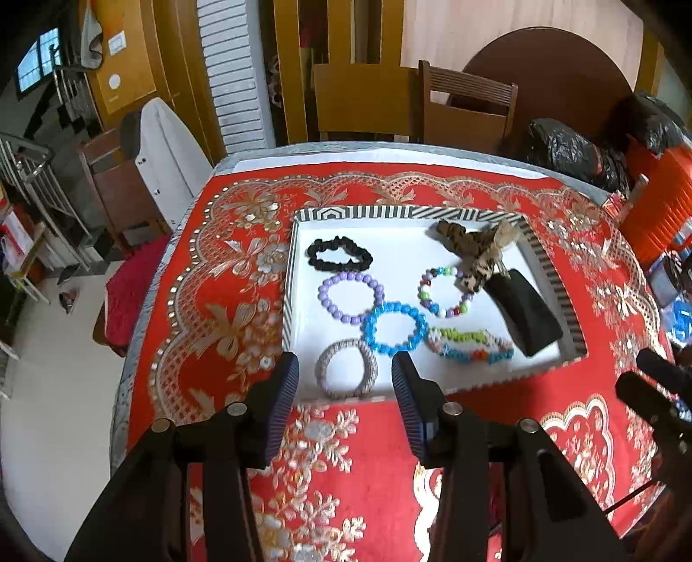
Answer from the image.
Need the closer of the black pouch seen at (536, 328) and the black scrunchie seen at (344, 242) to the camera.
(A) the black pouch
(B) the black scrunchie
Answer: (A) the black pouch
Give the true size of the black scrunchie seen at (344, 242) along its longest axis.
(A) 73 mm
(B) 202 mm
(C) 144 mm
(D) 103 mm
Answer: (A) 73 mm
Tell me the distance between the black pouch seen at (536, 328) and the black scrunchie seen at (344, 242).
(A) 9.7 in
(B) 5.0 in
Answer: (A) 9.7 in
